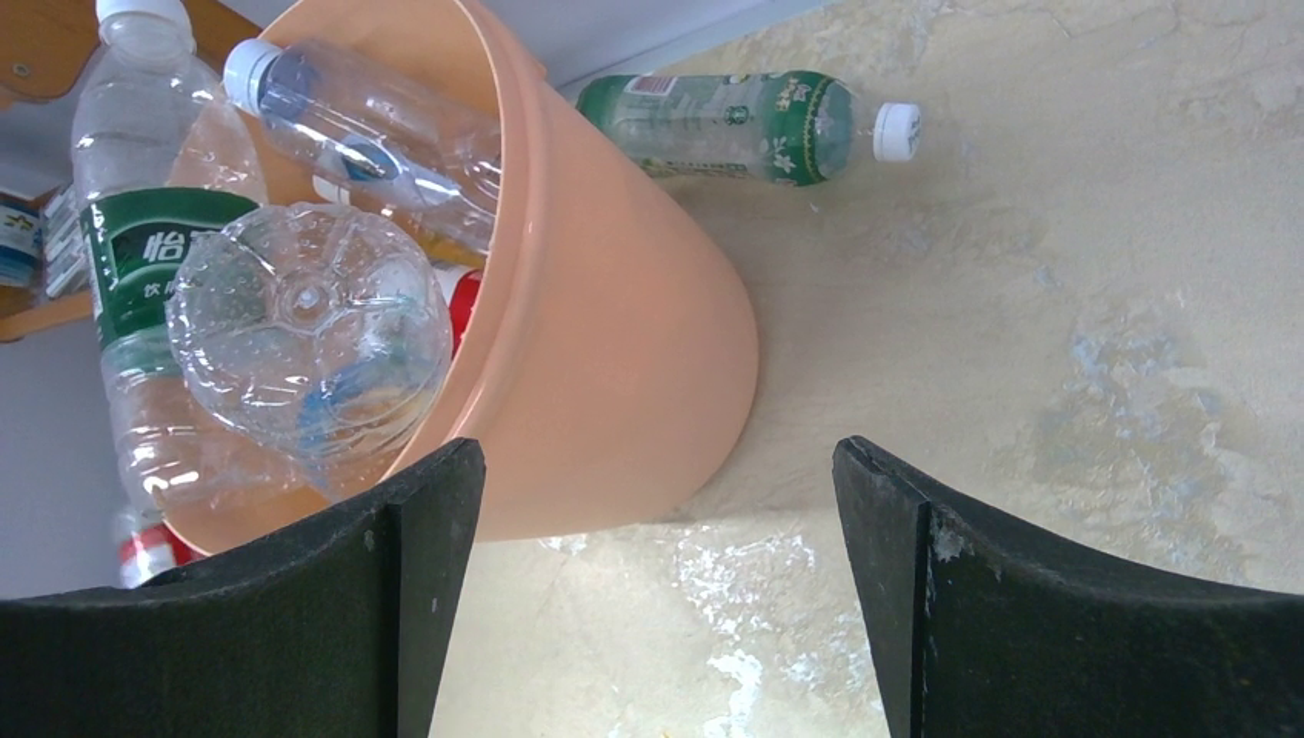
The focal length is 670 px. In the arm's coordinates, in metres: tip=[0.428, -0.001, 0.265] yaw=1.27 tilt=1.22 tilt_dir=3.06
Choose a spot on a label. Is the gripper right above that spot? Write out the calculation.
Label: at (142, 223)
Spot straight below the gripper: (900, 511)
Offset right in the picture ~ -0.201 m
Offset up in the picture ~ 0.096 m
Picture right, in the arm's axes = (cos(yaw), sin(yaw)) = (cos(1.27), sin(1.27)) = (0.296, 0.955)
Picture up, in the arm's axes = (-sin(yaw), cos(yaw)) = (-0.955, 0.296)
Move = offset right * picture right + offset up * picture up = -0.201 * (0.296, 0.955) + 0.096 * (-0.955, 0.296) = (-0.151, -0.164) m
Target = tip + move = (0.428, -0.001) + (-0.151, -0.164) = (0.277, -0.165) m
Length of the move = sqrt((-0.151)**2 + (-0.164)**2) = 0.223 m
Lined up (within 0.02 m)? 0.223 >= 0.02, so no
